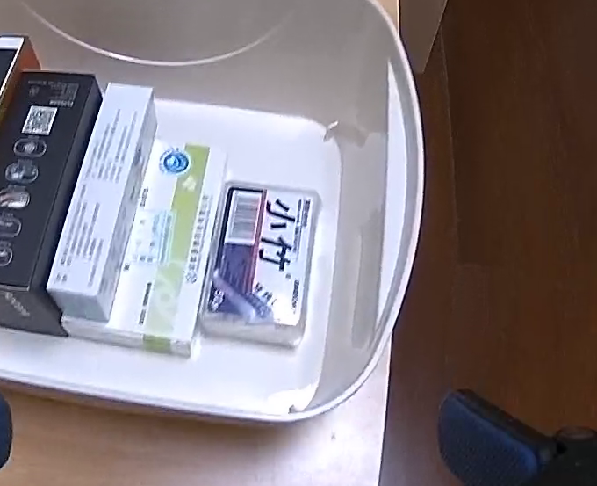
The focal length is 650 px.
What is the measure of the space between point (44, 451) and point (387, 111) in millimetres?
249

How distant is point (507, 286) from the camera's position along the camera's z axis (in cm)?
62.8

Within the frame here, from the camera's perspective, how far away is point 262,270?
338 millimetres

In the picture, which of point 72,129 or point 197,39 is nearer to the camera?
point 72,129

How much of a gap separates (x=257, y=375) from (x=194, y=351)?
0.119 ft

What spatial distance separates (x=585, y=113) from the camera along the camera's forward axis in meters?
0.769

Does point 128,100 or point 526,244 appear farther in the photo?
point 526,244

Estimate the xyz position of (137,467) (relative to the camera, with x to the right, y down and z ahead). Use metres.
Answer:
(-0.082, 0.118, 0.322)

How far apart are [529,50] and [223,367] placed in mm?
660

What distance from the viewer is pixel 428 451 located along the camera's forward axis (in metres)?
0.533

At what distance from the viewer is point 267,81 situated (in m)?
0.392

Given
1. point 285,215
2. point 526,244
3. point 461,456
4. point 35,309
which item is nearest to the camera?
point 461,456

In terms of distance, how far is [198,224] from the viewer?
0.353 m

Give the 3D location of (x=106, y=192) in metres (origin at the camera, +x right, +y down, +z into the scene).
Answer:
(-0.094, -0.025, 0.313)

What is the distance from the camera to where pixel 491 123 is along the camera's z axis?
2.389ft

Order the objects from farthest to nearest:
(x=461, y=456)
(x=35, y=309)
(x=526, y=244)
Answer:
(x=526, y=244), (x=35, y=309), (x=461, y=456)

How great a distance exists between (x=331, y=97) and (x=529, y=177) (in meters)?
0.393

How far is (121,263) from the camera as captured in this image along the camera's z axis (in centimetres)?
33.4

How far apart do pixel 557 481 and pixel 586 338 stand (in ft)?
1.966

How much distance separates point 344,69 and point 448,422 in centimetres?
27.7

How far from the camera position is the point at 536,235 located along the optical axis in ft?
2.175

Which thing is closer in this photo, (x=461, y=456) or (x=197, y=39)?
(x=461, y=456)

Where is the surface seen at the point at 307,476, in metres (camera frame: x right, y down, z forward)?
(0.007, 0.122, 0.329)
